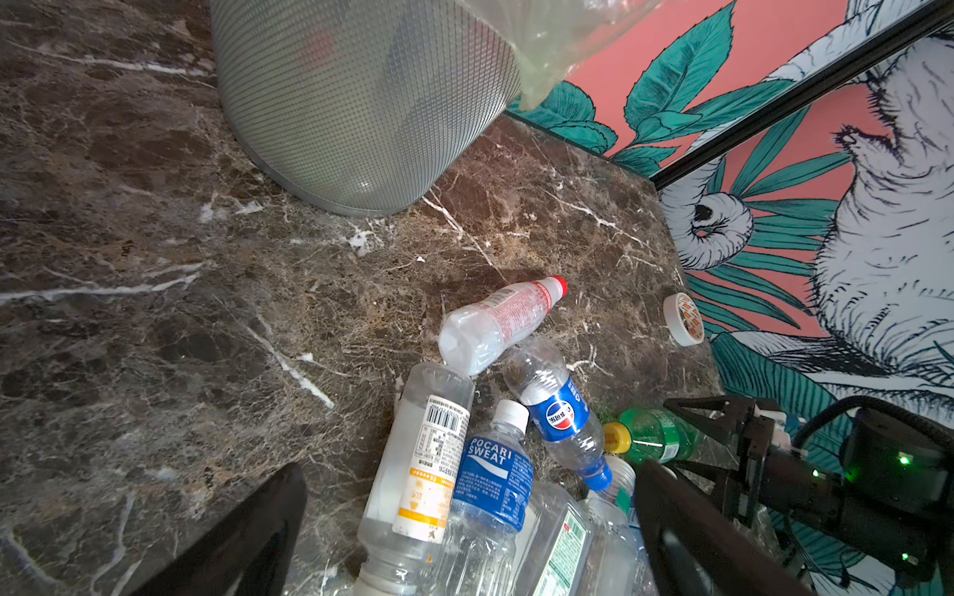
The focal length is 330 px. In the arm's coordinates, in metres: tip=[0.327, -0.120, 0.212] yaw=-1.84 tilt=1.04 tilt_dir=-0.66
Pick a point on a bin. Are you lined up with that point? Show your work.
Bin: at (361, 103)
Spot straight below the gripper: (315, 471)
Gap right in the image: about -0.035 m, after correcting for the viewing angle (in raw pixels, the point is right of the landing spot)
Gap up in the image: about 0.191 m
Image right, in the arm's axes = (cos(yaw), sin(yaw)) = (cos(-1.84), sin(-1.84)) = (-0.266, -0.964)
Image up, in the arm's axes = (-sin(yaw), cos(yaw)) = (0.964, -0.266)
Move = gap right * image right + gap up * image up = -0.035 * (-0.266, -0.964) + 0.191 * (0.964, -0.266) = (0.193, -0.017) m
Target = tip + move = (0.327, -0.120) + (0.193, -0.017) = (0.520, -0.137) m
Length of the move = sqrt(0.193^2 + (-0.017)^2) = 0.194 m
Lined up (within 0.02 m)? 0.194 >= 0.02, so no
